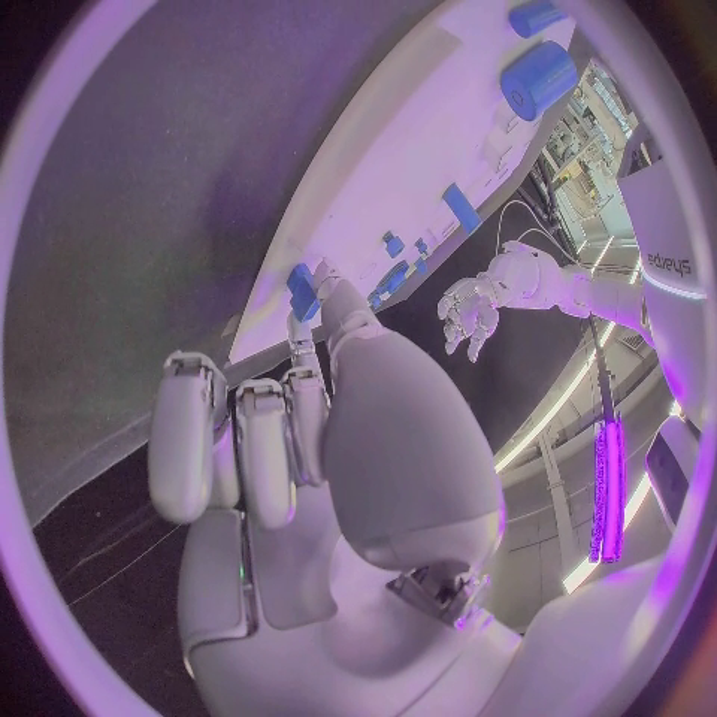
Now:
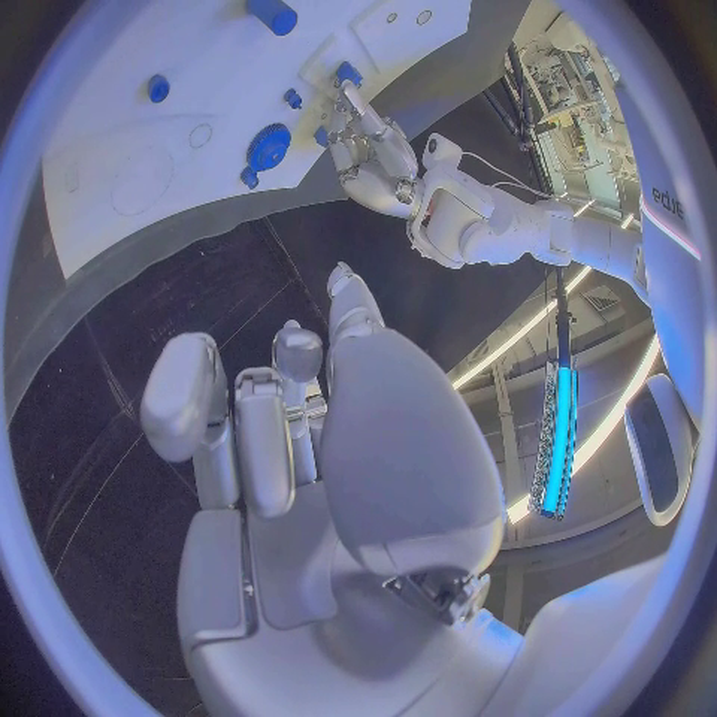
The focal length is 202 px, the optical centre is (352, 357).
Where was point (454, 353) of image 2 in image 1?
[502, 433]
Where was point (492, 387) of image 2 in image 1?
[539, 459]
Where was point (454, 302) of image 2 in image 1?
[501, 383]
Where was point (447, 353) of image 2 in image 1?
[495, 434]
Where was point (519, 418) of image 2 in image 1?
[569, 487]
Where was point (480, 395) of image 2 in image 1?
[528, 470]
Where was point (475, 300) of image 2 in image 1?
[520, 378]
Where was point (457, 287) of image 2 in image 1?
[503, 368]
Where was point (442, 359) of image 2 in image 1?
[492, 440]
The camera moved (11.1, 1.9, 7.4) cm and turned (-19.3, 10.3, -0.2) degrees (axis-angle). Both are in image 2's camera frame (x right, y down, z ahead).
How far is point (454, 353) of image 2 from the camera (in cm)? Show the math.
Match in image 1: (502, 433)
Lens distortion: too large to triangulate
Depth ≈ 133.1 cm
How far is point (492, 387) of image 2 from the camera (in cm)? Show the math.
Match in image 1: (539, 459)
Lens distortion: too large to triangulate
Depth ≈ 241.8 cm
